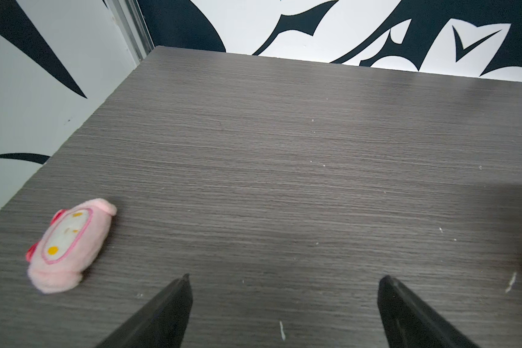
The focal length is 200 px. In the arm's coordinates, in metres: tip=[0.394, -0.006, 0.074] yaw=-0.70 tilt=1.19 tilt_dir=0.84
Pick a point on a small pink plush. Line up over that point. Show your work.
Small pink plush: pixel (69, 247)
Spot straight below the gripper: (274, 316)
Gap right in the picture ≈ -0.141 m
Gap up in the picture ≈ 0.033 m
Picture right, in the arm's axes = (cos(yaw), sin(yaw)) = (cos(-0.70), sin(-0.70)) = (0.765, -0.644)
Picture up, in the arm's axes = (-sin(yaw), cos(yaw)) = (0.644, 0.765)
Move = gap right × picture right + gap up × picture up = -0.141 × (0.765, -0.644) + 0.033 × (0.644, 0.765) = (-0.087, 0.116) m
New position = tip + move = (0.394, -0.006) + (-0.087, 0.116) = (0.307, 0.110) m
Length of the move = √((-0.087)² + 0.116²) = 0.145 m
Lined up before moving (within 0.02 m)? 0.145 ≥ 0.02, so no
